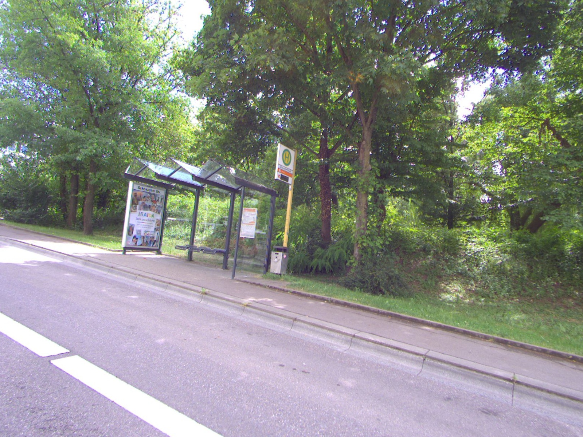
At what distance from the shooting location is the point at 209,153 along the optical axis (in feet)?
106

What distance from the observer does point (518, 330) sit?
6.67 metres

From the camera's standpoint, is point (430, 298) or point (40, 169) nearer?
point (430, 298)

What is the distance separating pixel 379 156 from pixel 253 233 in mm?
4998

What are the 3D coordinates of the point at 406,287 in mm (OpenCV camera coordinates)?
(3260, 1883, 10047)

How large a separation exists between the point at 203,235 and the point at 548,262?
1390 centimetres

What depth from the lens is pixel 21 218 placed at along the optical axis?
1897 cm

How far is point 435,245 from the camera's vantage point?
44.2 feet

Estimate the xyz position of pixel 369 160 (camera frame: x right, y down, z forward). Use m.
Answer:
(2.09, -1.48, 9.61)

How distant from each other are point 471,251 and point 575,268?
2972mm

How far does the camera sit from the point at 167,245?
653 inches

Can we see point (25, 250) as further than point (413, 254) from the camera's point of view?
No

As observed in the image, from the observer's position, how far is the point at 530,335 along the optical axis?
629 centimetres

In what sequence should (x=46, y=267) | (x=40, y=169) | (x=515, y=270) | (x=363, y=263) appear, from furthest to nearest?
(x=40, y=169), (x=515, y=270), (x=363, y=263), (x=46, y=267)

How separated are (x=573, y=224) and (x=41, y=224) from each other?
2219 centimetres

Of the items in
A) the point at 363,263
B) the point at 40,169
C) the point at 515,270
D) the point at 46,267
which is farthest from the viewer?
the point at 40,169

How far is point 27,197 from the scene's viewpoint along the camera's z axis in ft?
61.1

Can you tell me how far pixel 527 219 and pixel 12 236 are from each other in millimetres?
26017

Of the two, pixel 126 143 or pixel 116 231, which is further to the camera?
pixel 116 231

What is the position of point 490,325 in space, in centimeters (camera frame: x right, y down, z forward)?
(374, 193, 658)

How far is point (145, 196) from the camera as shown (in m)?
11.8

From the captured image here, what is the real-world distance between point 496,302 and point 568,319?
5.40 ft

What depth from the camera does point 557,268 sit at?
10.8m
